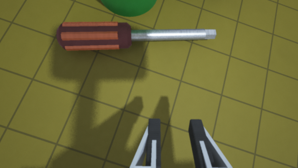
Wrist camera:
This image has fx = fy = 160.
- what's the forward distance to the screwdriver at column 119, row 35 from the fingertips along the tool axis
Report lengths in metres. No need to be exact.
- About 0.06 metres along the axis.
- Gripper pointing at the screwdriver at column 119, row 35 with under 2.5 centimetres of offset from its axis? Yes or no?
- No
